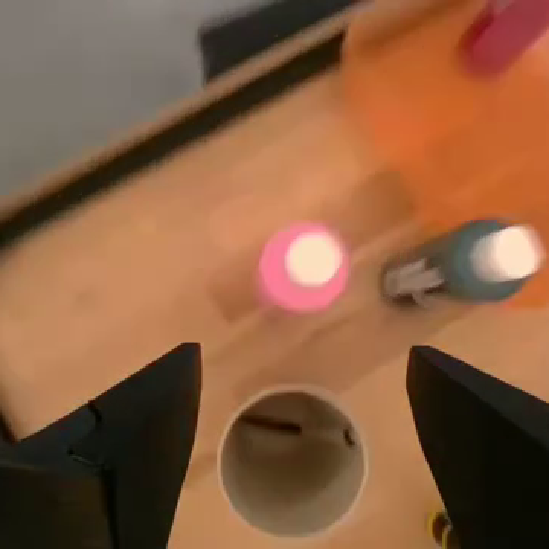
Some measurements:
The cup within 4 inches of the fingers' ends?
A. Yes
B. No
B.

